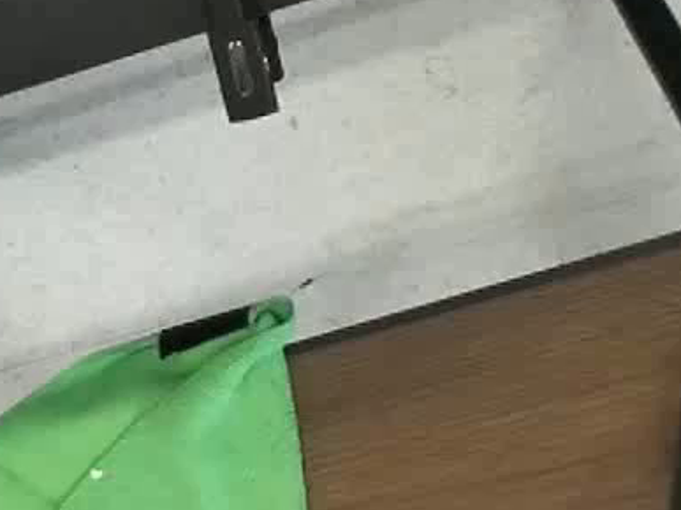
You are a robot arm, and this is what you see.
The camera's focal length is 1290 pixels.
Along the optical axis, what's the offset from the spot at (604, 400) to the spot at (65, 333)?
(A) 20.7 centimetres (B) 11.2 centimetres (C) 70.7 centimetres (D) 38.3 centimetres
C
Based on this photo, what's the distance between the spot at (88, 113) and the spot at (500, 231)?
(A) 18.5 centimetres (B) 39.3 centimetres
B
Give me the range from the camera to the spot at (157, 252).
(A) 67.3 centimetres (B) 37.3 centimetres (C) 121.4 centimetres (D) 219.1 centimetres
C
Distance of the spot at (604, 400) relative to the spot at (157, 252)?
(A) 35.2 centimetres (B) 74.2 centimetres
B
